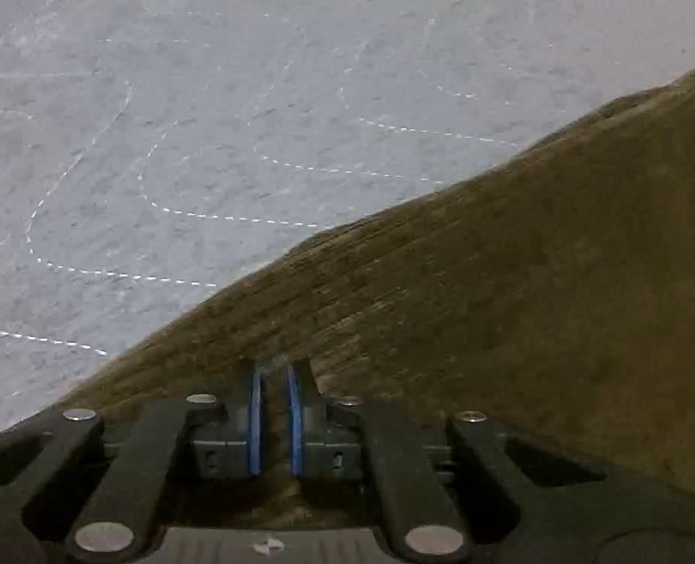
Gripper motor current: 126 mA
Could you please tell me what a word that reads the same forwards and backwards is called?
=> A word that reads the same in both directions is called a palindrome.
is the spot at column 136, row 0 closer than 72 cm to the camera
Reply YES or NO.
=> YES
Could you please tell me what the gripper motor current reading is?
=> 126 mA
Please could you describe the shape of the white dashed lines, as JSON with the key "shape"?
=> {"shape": "curvy"}
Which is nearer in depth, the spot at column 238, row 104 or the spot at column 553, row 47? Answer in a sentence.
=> Between the spot at column 238, row 104 and the spot at column 553, row 47, the one more in the foreground is the spot at column 238, row 104.
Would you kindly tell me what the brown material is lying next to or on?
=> The brown material is lying on a pale grey surface with stitched lines.
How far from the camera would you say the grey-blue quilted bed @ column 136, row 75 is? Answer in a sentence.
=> The camera sees the grey-blue quilted bed @ column 136, row 75 at a depth of 28.3 cm.
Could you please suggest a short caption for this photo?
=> Gripper over brown fabric
